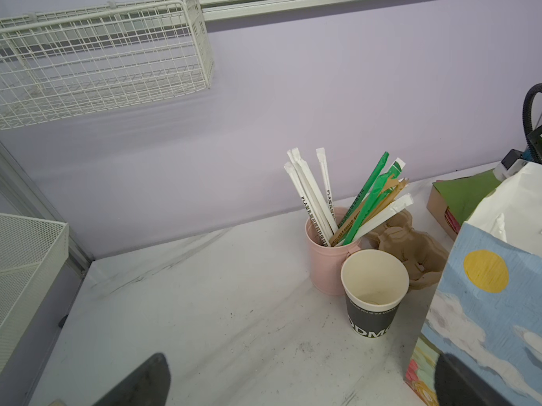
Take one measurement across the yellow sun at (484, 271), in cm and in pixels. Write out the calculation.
Actual span: about 2.8 cm
Edge pixels: (473, 283), (500, 256)
Span in the image = sqrt((500 - 473)^2 + (283 - 256)^2) = 38 px
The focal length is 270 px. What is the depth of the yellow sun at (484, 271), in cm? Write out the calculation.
Distance = focal length * actual span / span in the image = 270 * 2.8 / 38 = 19.9 cm
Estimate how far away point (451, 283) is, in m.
0.217
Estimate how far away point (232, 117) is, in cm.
51.8
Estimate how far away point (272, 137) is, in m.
0.559
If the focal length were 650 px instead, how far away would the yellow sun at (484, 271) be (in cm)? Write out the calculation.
Distance = focal length * actual span / span in the image = 650 * 2.8 / 38 = 47.9 cm
